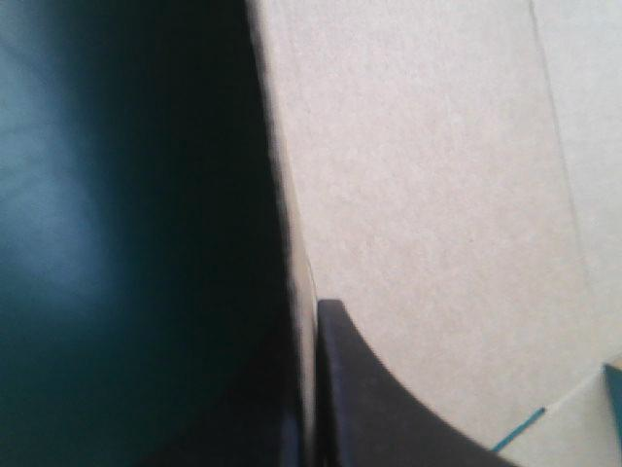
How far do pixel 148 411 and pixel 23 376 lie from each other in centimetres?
3.5

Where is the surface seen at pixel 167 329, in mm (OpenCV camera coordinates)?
(-42, 36, 145)

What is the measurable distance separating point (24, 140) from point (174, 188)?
0.040 meters

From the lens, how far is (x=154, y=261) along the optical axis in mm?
143

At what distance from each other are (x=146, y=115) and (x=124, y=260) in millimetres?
43

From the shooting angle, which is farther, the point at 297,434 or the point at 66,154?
the point at 66,154

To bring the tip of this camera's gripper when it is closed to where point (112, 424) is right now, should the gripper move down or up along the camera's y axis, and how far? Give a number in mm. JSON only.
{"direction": "down", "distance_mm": 29}

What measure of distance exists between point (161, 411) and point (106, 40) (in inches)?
4.27

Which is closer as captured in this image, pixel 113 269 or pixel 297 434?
pixel 297 434

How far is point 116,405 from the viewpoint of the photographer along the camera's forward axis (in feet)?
0.448

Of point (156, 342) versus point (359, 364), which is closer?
point (359, 364)

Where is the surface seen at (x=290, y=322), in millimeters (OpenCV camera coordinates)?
(-4, 24, 104)

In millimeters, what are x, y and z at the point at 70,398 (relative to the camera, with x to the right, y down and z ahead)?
(-64, 51, 131)

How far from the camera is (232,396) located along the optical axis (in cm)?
7.7

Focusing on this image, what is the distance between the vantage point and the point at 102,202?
136mm

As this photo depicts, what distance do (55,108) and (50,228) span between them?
0.105ft

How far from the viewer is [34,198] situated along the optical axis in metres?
0.127

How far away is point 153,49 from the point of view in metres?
0.145

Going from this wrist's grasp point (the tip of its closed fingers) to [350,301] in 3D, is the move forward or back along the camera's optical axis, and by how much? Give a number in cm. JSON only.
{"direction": "forward", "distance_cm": 6.3}

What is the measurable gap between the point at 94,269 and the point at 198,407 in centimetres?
5.3

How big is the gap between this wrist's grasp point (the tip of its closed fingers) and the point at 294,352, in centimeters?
2.9

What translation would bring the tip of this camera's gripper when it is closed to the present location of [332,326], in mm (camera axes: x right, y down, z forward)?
(4, -7, -20)

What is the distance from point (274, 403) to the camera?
75mm

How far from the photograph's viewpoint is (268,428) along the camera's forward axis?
0.220 feet

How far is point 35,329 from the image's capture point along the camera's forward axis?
0.416 ft
